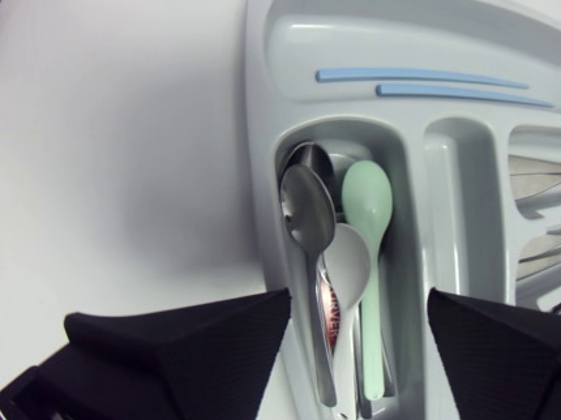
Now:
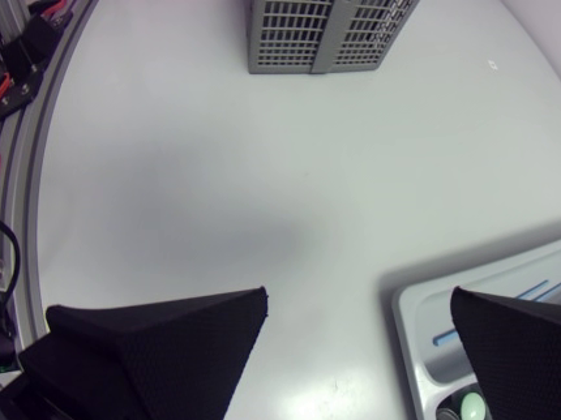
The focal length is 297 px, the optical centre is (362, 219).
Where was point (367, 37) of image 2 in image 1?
out of view
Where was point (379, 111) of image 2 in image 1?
out of view
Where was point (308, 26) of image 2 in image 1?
out of view
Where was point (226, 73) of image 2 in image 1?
out of view
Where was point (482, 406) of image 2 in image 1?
[386, 196]
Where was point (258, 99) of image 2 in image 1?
out of view
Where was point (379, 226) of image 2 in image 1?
out of view
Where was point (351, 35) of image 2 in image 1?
out of view
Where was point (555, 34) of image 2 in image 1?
out of view
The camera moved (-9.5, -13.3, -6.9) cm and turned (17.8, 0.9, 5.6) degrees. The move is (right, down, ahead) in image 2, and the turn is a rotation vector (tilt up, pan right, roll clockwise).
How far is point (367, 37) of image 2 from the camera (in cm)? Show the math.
Match in image 1: out of view, so can't triangulate
Estimated depth ≈ 25.0 cm
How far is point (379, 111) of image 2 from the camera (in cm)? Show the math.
Match in image 1: out of view, so can't triangulate
Estimated depth ≈ 29.1 cm
